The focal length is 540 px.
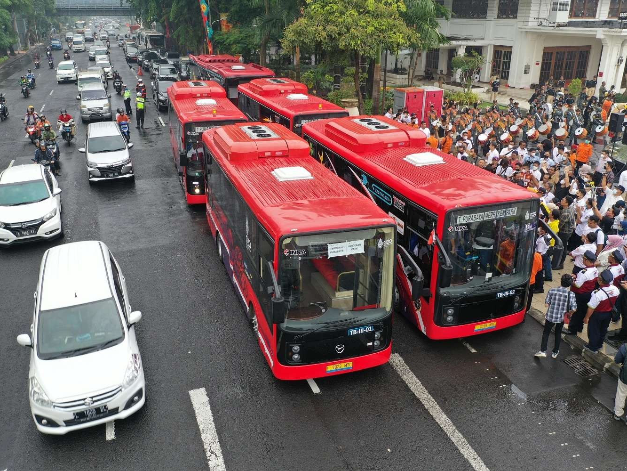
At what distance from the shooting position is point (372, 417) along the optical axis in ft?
27.3

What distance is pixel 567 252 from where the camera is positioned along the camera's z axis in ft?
43.3

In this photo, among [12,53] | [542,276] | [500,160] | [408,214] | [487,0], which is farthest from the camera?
[12,53]

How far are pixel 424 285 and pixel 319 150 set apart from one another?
20.1 ft

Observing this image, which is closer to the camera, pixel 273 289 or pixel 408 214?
pixel 273 289

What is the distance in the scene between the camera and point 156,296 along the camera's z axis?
11.8m

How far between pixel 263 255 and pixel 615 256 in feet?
20.6

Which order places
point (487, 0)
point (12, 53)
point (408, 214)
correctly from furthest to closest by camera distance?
point (12, 53), point (487, 0), point (408, 214)

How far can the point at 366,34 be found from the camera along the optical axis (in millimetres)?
22050

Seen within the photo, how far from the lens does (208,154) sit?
13698 mm

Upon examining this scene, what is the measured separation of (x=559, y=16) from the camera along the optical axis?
34971 mm

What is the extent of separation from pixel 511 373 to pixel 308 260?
14.0ft

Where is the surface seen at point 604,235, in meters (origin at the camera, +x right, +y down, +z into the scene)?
(5.86, 0.00, 10.99)

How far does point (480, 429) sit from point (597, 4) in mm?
39055

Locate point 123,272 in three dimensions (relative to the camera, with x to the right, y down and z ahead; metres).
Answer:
(-4.60, 0.88, 12.83)

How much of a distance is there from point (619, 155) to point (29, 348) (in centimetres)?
2149

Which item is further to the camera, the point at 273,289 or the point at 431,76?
the point at 431,76

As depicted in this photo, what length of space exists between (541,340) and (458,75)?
101 ft

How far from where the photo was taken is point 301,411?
841cm

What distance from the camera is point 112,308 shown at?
872 centimetres

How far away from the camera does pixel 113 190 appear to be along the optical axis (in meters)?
18.7

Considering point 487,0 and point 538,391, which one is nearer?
point 538,391

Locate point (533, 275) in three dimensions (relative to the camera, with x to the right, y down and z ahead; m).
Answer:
(4.33, 0.78, 10.68)
